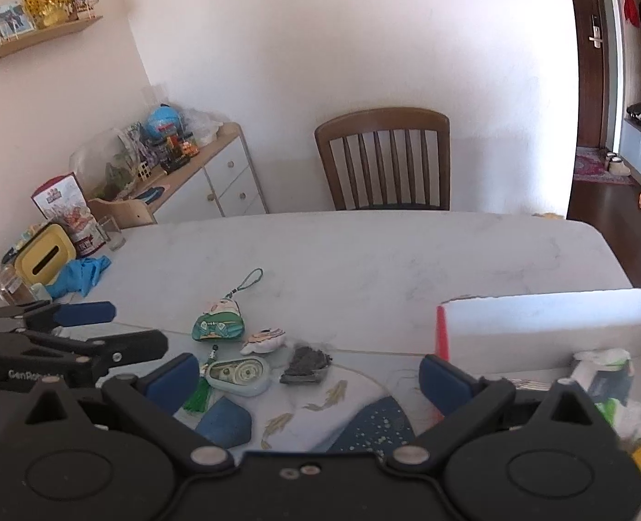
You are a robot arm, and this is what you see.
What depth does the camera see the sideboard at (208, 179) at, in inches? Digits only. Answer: 42.3
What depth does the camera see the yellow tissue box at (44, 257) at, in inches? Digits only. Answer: 25.1
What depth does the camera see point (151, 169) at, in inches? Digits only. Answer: 43.7
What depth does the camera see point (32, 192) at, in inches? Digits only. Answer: 29.2
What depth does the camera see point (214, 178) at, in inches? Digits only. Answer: 43.5
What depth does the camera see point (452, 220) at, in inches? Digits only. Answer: 21.3
